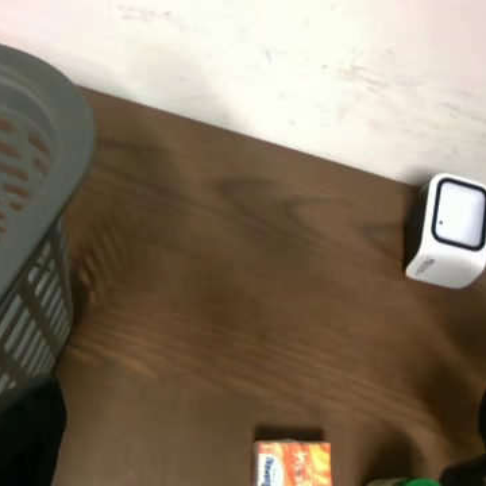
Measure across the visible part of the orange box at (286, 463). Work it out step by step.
Actual size ≈ 7.1 cm
Edge pixels: (255, 463), (330, 463)
Size in the image = 330 − 255 = 75 px
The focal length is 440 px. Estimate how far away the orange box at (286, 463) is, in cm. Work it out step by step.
Distance = focal length × actual size ÷ size in the image = 440 × 7.1 ÷ 75 = 41.7 cm
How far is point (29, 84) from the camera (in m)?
0.247
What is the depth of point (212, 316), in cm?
48.8
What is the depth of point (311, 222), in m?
0.578
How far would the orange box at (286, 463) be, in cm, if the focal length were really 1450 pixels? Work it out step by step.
Distance = focal length × actual size ÷ size in the image = 1450 × 7.1 ÷ 75 = 137.3 cm
